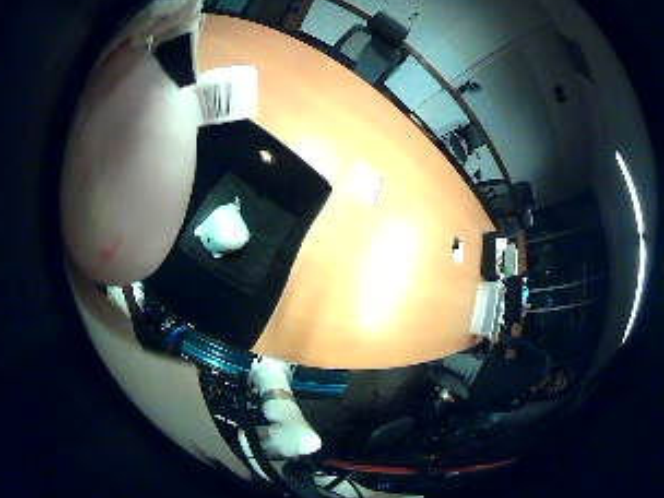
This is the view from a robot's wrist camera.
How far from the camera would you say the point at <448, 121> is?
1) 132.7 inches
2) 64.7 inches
2
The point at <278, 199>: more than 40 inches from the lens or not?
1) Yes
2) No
2
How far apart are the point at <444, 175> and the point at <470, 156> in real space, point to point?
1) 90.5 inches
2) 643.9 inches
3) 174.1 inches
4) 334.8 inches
1
